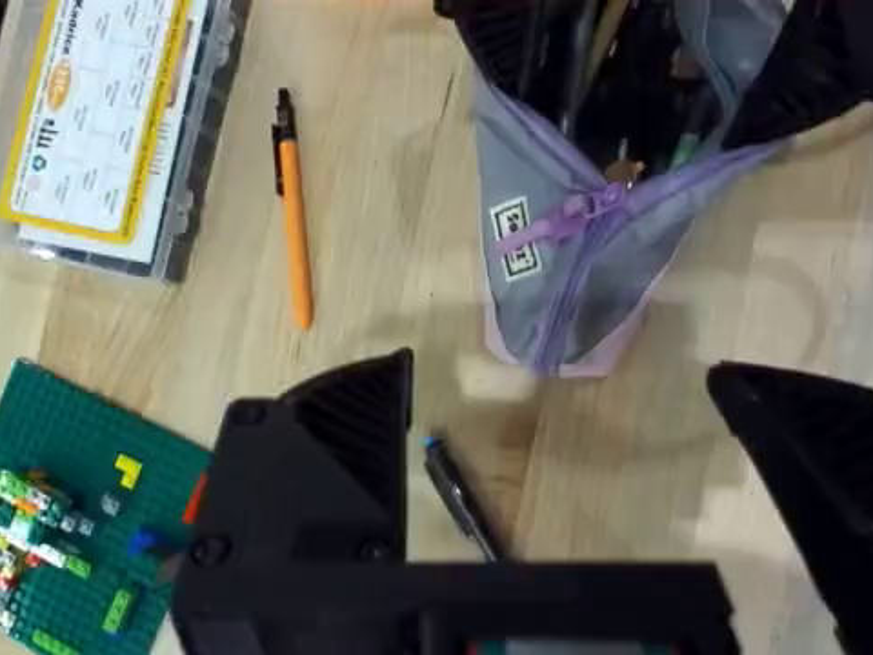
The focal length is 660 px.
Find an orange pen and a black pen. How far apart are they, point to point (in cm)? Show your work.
Orange pen: at (286, 162), depth ~ 39.8 cm
Black pen: at (451, 490), depth ~ 36.3 cm
Gap across the image ~ 21.2 cm
Depth gap = 39.8 - 36.3 = 3.5 cm
Distance = sqrt(gap across the image**2 + depth gap**2) = sqrt(21.2**2 + 3.5**2) = 21.5 cm
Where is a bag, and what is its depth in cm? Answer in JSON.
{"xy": [582, 233], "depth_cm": 29.2}
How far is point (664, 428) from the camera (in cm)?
35.5
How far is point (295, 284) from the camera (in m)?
0.394
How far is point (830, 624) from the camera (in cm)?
33.5
